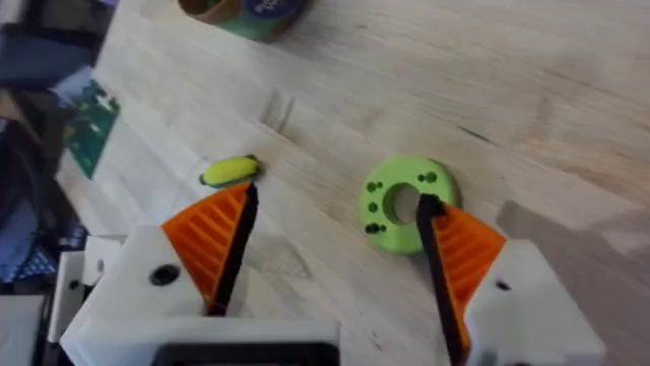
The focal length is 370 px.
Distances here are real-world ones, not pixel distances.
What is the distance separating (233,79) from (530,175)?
0.390 m

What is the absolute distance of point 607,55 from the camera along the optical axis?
10.38 inches

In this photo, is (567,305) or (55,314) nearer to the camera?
(567,305)

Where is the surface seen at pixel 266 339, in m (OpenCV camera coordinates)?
(-0.018, 0.048, 0.110)

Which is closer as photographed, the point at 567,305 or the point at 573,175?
the point at 567,305

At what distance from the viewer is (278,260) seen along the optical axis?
0.425 metres

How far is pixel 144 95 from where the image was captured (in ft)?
2.145

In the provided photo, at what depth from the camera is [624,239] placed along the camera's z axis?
24.9 centimetres

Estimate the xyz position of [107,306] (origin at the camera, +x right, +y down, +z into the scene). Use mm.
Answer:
(-72, 42, 120)

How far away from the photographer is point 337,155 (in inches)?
15.49

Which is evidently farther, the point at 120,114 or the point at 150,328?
the point at 120,114

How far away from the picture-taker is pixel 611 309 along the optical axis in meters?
0.250

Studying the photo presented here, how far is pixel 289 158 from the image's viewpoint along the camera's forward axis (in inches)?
17.06

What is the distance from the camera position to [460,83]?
1.065 ft

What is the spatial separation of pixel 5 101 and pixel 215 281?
65.71 inches

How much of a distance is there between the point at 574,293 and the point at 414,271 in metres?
0.119

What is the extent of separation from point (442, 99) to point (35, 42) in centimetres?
132.6

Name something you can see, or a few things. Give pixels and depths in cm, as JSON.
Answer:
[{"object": "vegetable", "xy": [231, 172], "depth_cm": 45.2}]
